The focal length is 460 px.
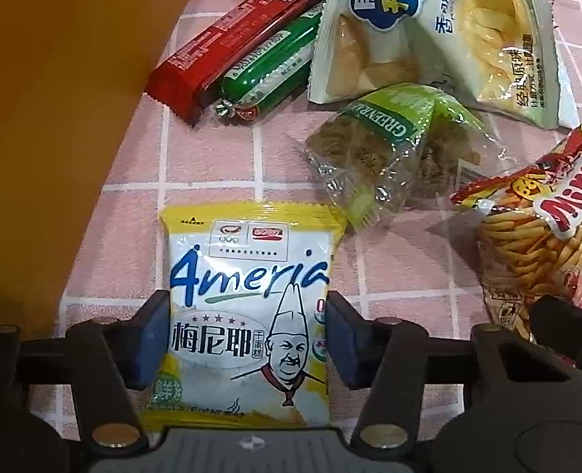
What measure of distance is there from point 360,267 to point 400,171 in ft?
0.152

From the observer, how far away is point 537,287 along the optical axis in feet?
0.489

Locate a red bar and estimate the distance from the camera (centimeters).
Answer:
(243, 30), 18.6 centimeters

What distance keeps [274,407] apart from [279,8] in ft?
0.549

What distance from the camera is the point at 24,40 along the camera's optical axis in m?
0.093

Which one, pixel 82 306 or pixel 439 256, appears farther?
pixel 439 256

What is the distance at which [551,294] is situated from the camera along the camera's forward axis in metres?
0.144

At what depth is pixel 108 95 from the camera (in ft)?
0.507

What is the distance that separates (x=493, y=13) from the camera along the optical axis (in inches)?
6.36

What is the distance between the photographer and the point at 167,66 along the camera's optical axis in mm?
182

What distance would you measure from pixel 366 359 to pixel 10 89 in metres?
0.111

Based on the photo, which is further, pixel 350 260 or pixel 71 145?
pixel 350 260

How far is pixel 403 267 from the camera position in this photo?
0.591ft

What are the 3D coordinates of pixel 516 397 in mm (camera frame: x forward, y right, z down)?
(68, 39, 28)

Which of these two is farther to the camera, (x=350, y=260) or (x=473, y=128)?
(x=350, y=260)

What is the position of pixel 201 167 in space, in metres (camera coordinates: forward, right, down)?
(0.184, -0.037, -0.028)

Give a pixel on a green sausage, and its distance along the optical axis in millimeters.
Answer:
(268, 67), 176 millimeters

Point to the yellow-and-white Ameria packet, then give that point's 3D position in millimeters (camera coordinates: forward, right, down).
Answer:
[249,312], at (150, -13, 25)

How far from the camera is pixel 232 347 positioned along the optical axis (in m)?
0.147

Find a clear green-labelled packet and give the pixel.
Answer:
(390,153)

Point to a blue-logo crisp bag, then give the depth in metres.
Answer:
(372, 12), 0.158 metres

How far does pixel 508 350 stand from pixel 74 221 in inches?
5.82
